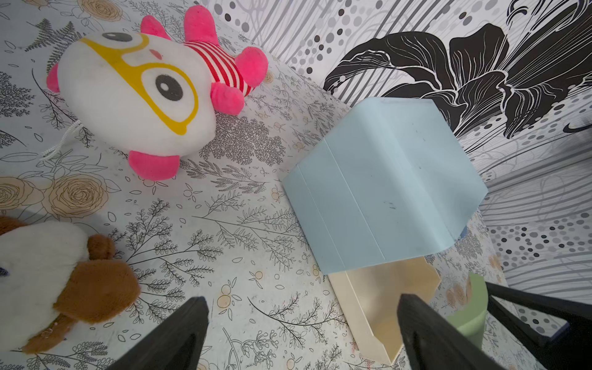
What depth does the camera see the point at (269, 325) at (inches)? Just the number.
8.8
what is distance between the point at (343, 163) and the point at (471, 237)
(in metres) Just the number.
0.583
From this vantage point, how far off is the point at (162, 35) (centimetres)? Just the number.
22.7
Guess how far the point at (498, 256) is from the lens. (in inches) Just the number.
26.0
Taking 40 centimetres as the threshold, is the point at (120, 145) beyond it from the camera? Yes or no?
No.
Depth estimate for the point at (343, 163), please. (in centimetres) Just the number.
20.4
